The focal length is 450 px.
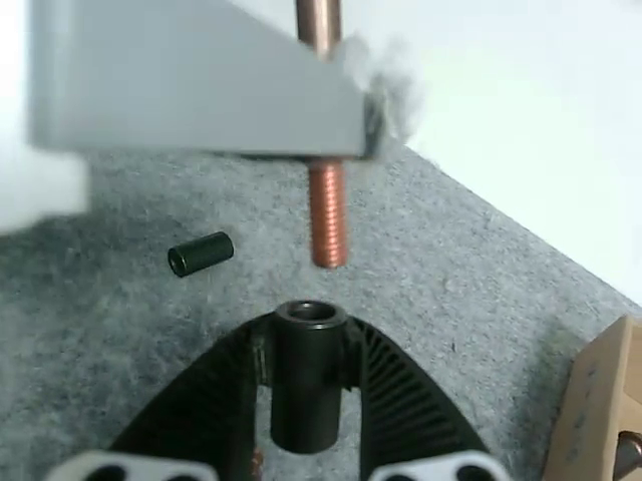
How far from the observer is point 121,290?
0.24 metres

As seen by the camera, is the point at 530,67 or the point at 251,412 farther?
the point at 530,67

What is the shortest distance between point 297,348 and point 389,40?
43.6 centimetres

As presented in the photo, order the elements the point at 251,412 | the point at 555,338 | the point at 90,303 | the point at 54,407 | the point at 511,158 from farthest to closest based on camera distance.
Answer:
the point at 511,158 → the point at 555,338 → the point at 90,303 → the point at 54,407 → the point at 251,412

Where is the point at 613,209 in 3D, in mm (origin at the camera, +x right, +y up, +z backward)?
(251, 28, -408)

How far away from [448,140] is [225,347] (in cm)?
41.4

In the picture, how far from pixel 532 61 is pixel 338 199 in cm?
37.7

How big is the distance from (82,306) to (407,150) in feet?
1.20

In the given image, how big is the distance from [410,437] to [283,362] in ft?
0.14

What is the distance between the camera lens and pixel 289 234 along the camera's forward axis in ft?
1.04

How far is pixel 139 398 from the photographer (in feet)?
0.65

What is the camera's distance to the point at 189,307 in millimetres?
243

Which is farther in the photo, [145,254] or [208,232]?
[208,232]

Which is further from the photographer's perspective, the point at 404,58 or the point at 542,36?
the point at 404,58

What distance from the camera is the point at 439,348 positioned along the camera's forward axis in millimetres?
286

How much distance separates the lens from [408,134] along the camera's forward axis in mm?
499

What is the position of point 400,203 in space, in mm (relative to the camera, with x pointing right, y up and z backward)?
(61, 33, -406)

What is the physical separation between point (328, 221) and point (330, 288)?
190mm

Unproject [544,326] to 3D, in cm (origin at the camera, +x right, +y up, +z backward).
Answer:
(16.0, -6.5, -34.5)

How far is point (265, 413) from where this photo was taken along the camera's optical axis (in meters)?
0.21

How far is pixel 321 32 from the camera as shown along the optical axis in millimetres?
96

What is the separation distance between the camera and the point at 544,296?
375mm

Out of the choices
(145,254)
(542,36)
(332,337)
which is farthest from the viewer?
(542,36)
